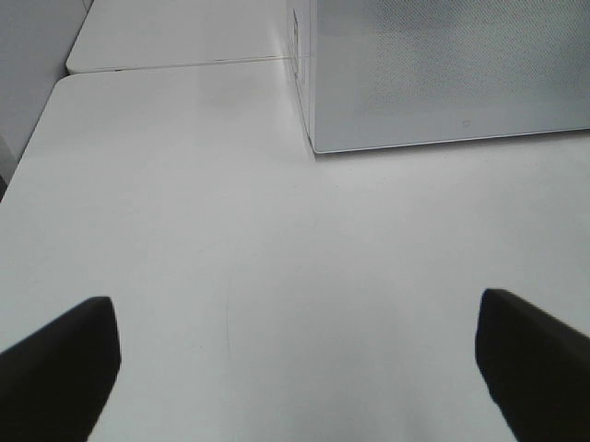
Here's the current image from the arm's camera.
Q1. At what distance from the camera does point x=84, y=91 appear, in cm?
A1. 67.5cm

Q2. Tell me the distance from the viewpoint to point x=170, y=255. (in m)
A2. 0.458m

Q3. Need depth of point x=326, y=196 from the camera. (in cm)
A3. 50.7cm

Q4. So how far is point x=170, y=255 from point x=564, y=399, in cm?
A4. 41.1cm

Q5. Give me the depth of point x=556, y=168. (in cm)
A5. 52.2cm

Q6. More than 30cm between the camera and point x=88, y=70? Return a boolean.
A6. true

